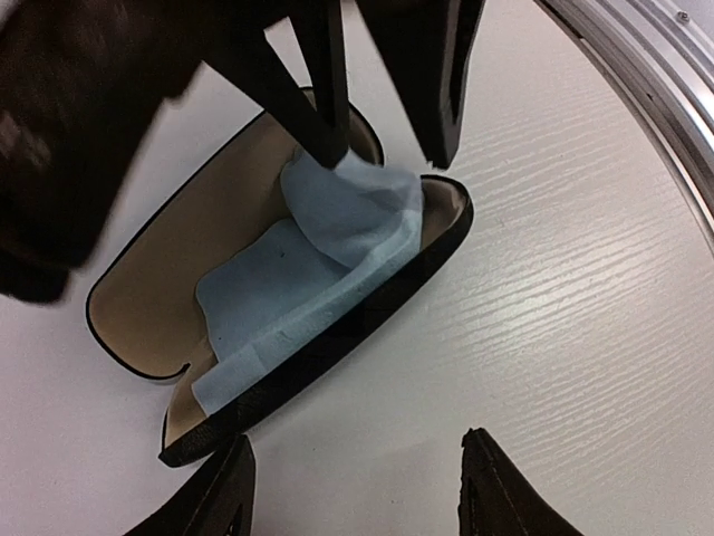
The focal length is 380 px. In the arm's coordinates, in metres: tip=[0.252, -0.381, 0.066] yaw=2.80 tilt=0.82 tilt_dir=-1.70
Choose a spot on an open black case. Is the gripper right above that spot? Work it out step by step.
Open black case: pixel (336, 347)
Going straight down, the gripper lands at: (378, 437)
Error right in the picture ≈ -0.005 m
Error up in the picture ≈ 0.033 m
Picture right, in the arm's axes = (cos(yaw), sin(yaw)) = (cos(2.80), sin(2.80)) = (-0.942, 0.335)
Picture up, in the arm's axes = (-sin(yaw), cos(yaw)) = (-0.335, -0.942)
Move = error right × picture right + error up × picture up = -0.005 × (-0.942, 0.335) + 0.033 × (-0.335, -0.942) = (-0.006, -0.033) m
New position = tip + move = (0.252, -0.381) + (-0.006, -0.033) = (0.246, -0.414) m
Distance to move = √((-0.006)² + (-0.033)²) = 0.034 m
Lined up (within 0.02 m)? 0.034 ≥ 0.02, so no
